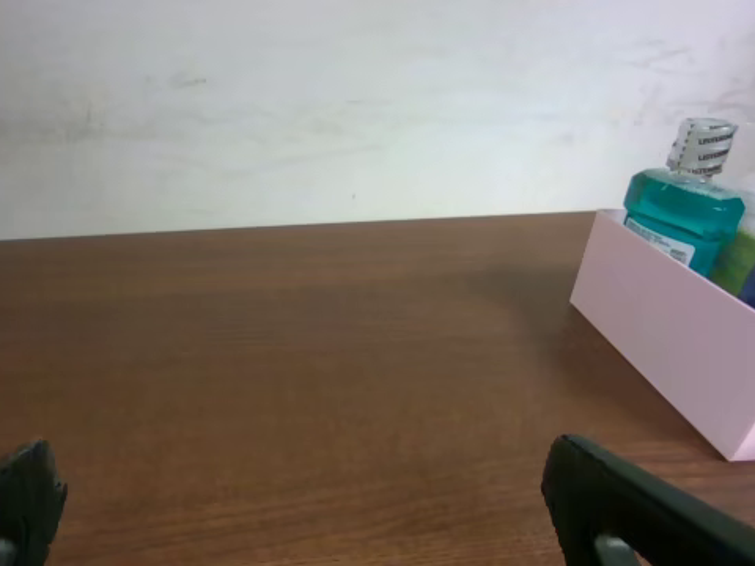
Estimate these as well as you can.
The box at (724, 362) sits three hundred thirty-nine millimetres from the gripper's fingertips.
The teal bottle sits three hundred eighty millimetres from the gripper's fingertips.
